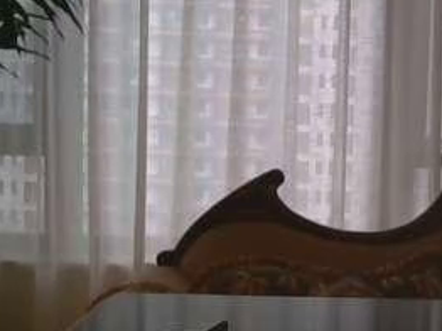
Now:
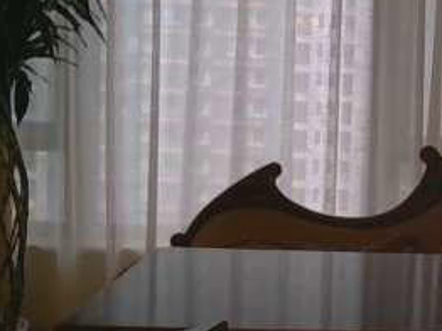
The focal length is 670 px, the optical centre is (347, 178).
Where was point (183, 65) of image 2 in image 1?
[176, 62]
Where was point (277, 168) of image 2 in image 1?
[279, 175]
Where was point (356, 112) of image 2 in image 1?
[366, 112]
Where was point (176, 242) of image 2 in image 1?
[163, 261]
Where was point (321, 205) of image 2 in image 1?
[327, 211]
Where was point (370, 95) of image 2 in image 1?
[382, 93]
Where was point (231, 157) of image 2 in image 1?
[230, 160]
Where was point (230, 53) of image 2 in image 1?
[226, 47]
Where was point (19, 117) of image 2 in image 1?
out of view
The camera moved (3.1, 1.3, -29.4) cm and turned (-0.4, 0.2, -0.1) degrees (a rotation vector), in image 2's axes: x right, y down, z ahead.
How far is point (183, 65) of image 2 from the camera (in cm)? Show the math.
Match in image 1: (176, 62)
Lens distortion: small
Without the rotation = (176, 62) rotated by (0.4, -0.2, 0.1) degrees = (174, 57)
Shift in x = 174 - 183 = -9 px, too small to triangulate
Depth: about 282.6 cm
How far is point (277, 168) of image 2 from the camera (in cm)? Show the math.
Match in image 1: (279, 175)
Lens distortion: small
Without the rotation = (279, 175) rotated by (0.4, -0.2, 0.1) degrees = (277, 170)
Shift in y = 170 - 168 = 2 px, too small to triangulate
Depth: about 230.1 cm
